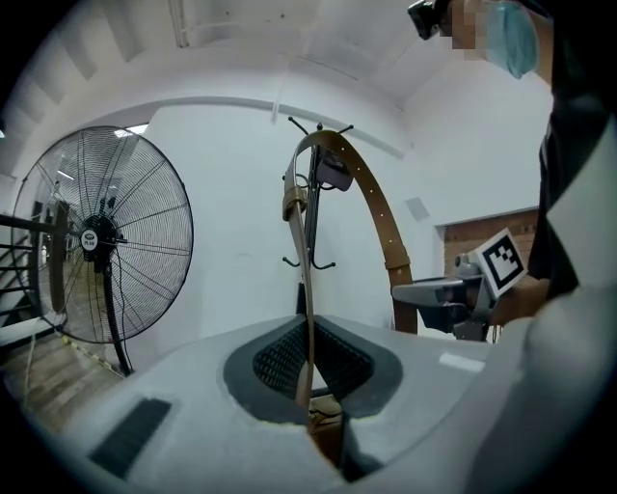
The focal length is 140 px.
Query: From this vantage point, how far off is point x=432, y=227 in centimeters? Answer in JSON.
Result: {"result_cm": 109.7}
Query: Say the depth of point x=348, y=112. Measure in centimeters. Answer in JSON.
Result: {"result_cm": 108.1}
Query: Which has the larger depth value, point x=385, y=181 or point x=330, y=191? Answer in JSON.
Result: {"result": "point x=385, y=181"}
